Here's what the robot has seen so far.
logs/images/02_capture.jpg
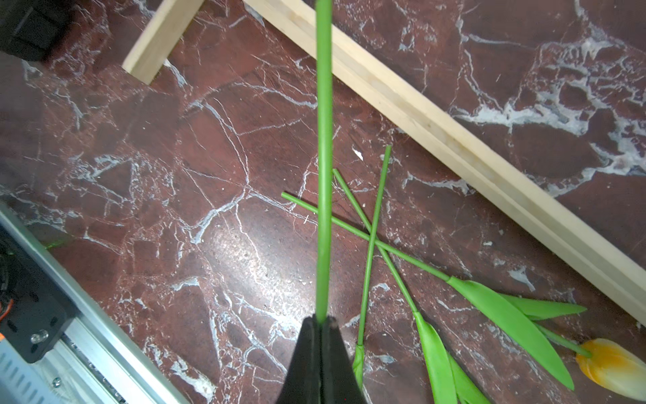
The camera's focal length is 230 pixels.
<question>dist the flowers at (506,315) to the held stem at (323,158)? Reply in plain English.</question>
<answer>Around 223mm, point to point.</answer>
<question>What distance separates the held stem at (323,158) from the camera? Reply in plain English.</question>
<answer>Looks like 75mm.</answer>
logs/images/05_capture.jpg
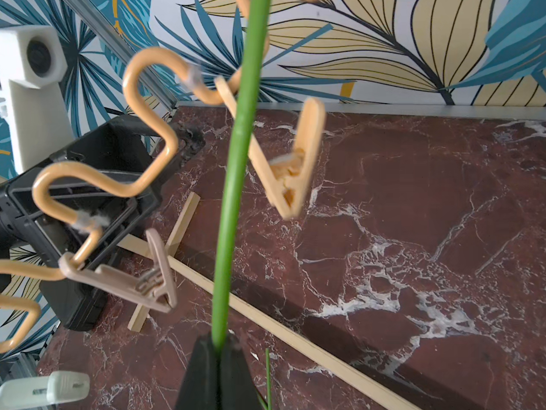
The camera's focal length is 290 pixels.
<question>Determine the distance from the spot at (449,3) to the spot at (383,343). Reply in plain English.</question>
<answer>Approximately 385mm.</answer>
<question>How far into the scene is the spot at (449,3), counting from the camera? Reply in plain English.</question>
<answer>I'd estimate 377mm.</answer>
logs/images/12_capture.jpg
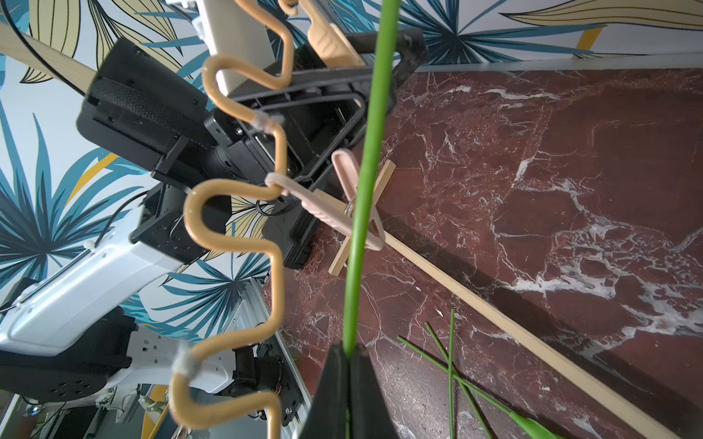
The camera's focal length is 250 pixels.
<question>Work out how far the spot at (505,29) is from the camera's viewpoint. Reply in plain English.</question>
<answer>Looks like 424mm.</answer>
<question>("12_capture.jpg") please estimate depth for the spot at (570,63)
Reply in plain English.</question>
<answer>It's 395mm away.</answer>
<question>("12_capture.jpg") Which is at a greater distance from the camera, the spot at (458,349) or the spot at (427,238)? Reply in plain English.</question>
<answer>Probably the spot at (427,238).</answer>
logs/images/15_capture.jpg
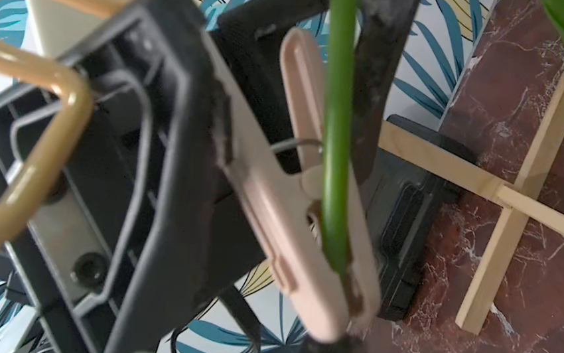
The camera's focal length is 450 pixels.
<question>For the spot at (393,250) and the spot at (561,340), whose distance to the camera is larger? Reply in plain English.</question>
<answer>the spot at (393,250)</answer>
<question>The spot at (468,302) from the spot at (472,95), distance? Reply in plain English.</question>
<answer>~285mm</answer>
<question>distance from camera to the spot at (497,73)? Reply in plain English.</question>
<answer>The depth is 577mm.</answer>
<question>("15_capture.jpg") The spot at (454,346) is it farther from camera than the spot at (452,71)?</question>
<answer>No</answer>
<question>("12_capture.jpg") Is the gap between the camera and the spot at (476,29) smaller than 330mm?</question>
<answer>No</answer>
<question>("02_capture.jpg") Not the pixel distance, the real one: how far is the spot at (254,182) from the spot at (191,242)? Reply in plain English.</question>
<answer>It's about 91mm.</answer>
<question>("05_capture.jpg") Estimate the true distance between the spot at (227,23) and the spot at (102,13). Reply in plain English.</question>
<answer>I get 337mm.</answer>
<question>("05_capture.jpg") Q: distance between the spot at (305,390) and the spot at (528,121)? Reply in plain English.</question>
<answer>roughly 429mm</answer>
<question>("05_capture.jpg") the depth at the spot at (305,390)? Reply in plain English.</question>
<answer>Roughly 401mm.</answer>
